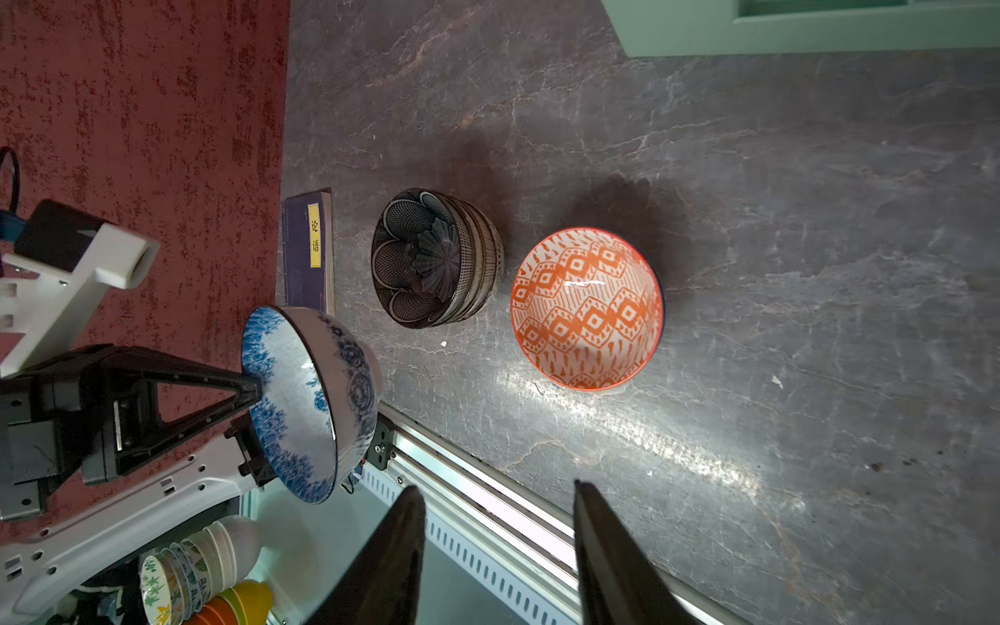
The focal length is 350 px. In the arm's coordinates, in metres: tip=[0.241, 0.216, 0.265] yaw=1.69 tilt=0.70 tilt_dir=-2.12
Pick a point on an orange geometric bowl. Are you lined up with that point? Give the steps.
Orange geometric bowl: at (587, 309)
Where the gripper would land, going straight down: (638, 372)
Gap right in the image ≈ -0.053 m
Gap up in the image ≈ 0.038 m
Image right, in the arm's axes = (cos(yaw), sin(yaw)) = (cos(1.69), sin(1.69)) = (-0.119, 0.993)
Image up, in the arm's axes = (-sin(yaw), cos(yaw)) = (-0.993, -0.119)
Move = gap right · image right + gap up · image up = -0.053 · (-0.119, 0.993) + 0.038 · (-0.993, -0.119) = (-0.031, -0.057) m
Target = tip + move = (0.241, 0.216) + (-0.031, -0.057) = (0.210, 0.159) m
Distance to move = √((-0.031)² + (-0.057)²) = 0.065 m
Lined up (within 0.02 m)? 0.065 ≥ 0.02, so no
